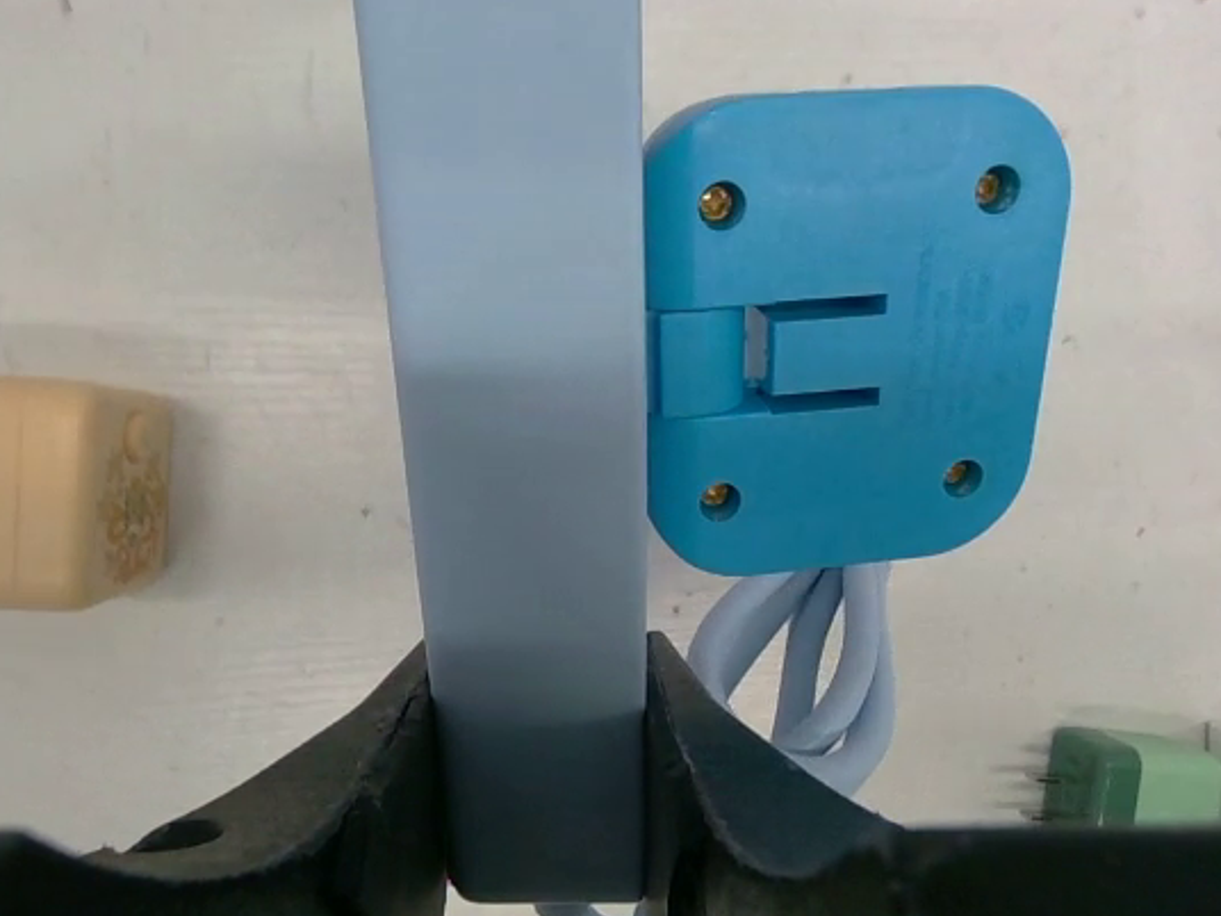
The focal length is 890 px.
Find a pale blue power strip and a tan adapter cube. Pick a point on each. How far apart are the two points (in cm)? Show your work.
Pale blue power strip: pixel (857, 244), depth: about 11.2 cm
Tan adapter cube: pixel (7, 491), depth: about 20.7 cm
Difference across the image: about 17.5 cm
Depth difference = 20.7 - 11.2 = 9.5 cm
Distance = sqrt(difference across the image^2 + depth difference^2) = sqrt(17.5^2 + 9.5^2) = 19.9 cm
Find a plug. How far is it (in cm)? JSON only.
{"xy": [1112, 780], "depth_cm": 27.5}
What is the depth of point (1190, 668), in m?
0.305
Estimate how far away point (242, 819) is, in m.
0.076
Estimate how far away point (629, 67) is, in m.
0.083
